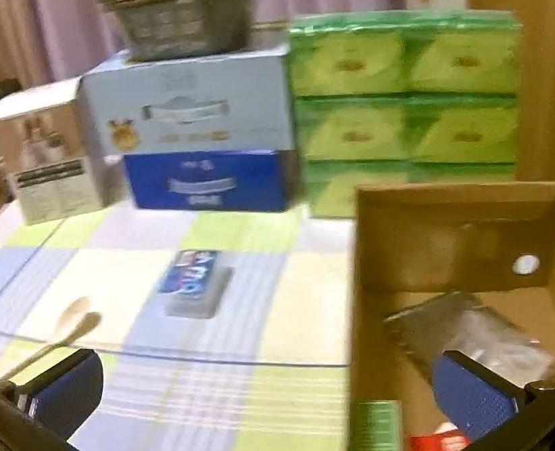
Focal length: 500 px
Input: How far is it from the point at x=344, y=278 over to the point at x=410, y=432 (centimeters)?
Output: 21.0
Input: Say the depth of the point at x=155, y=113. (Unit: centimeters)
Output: 62.9
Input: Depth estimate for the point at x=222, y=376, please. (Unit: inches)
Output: 17.8
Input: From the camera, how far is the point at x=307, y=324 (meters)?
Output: 0.498
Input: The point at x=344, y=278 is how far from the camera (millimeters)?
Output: 551
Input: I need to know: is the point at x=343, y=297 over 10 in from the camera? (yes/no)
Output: Yes.
